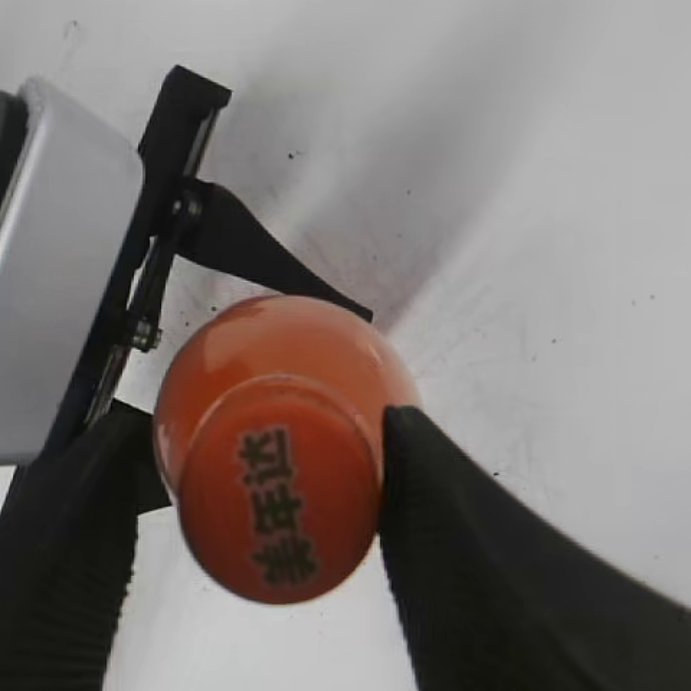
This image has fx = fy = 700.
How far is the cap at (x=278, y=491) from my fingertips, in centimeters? Approx. 2.1 cm.
